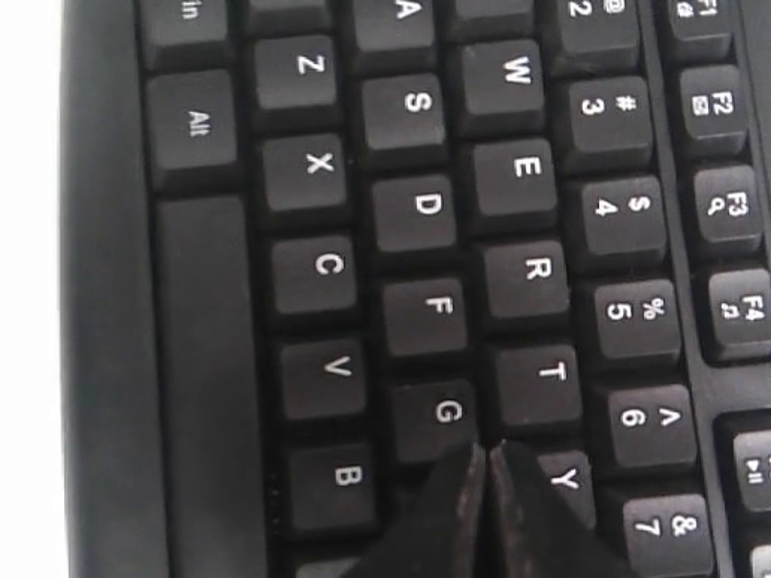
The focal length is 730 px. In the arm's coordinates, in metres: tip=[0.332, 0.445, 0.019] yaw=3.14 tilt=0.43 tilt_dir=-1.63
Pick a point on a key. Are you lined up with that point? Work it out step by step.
Key: at (190, 108)
Spot straight below the gripper: (484, 527)
Error right in the image ≈ -0.054 m
Error up in the image ≈ 0.073 m
Image right, in the arm's axes = (cos(yaw), sin(yaw)) = (cos(3.14), sin(3.14)) = (-1.000, 0.002)
Image up, in the arm's axes = (-sin(yaw), cos(yaw)) = (-0.002, -1.000)
Move = error right × image right + error up × image up = -0.054 × (-1.000, 0.002) + 0.073 × (-0.002, -1.000) = (0.054, -0.073) m
Goal = tip + move = (0.332, 0.445) + (0.054, -0.073) = (0.386, 0.372) m
Length of the move = √(0.054² + (-0.073)²) = 0.091 m
Lined up (within 0.02 m)? 0.091 ≥ 0.02, so no
